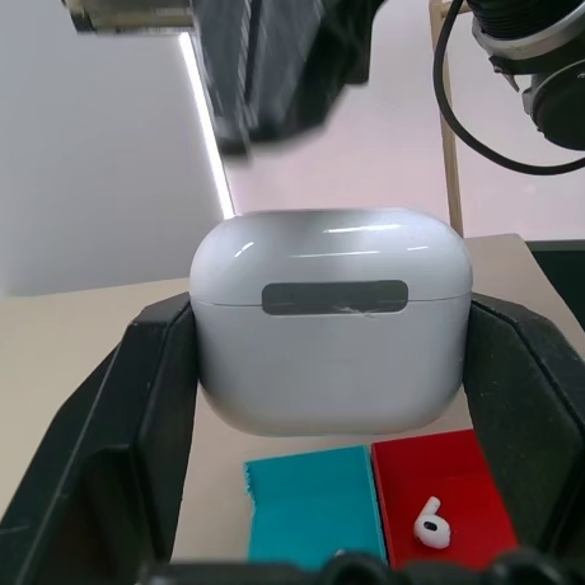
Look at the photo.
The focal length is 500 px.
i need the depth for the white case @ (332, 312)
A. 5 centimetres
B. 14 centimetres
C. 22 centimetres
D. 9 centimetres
D. 9 centimetres

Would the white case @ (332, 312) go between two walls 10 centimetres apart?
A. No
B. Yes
B. Yes

